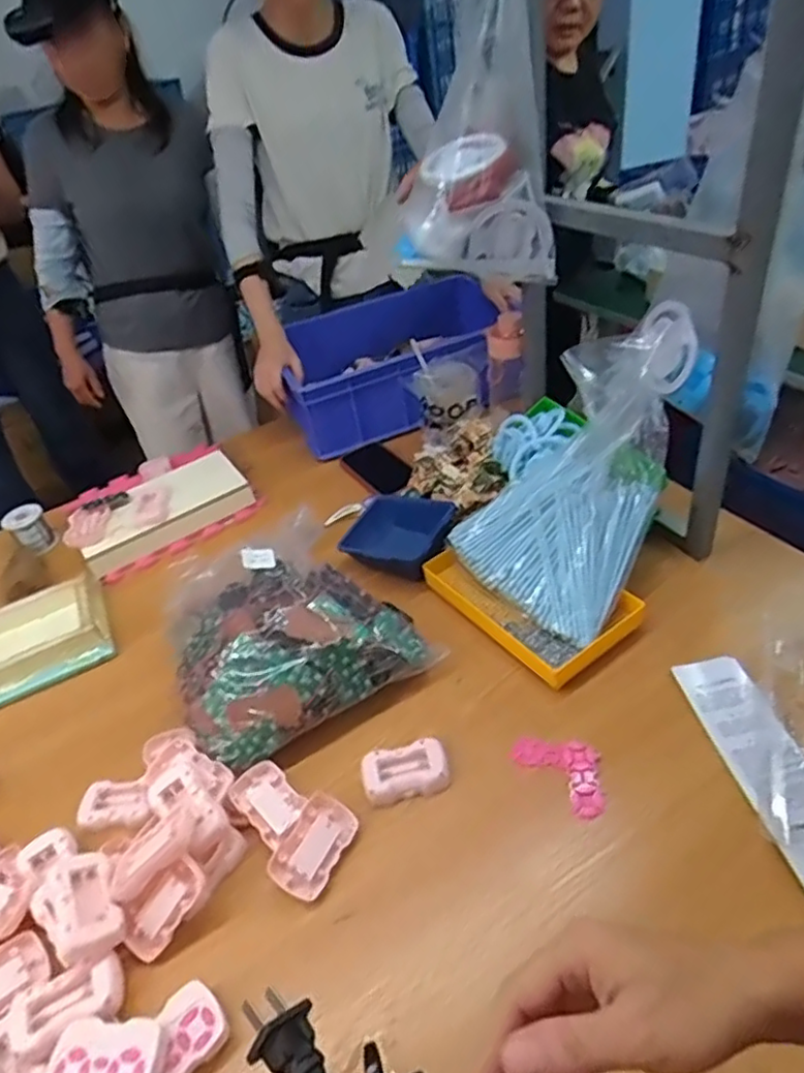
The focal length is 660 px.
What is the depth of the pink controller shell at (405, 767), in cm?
68.1
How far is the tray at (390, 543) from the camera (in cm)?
92.8
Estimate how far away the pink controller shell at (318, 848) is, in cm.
63.1
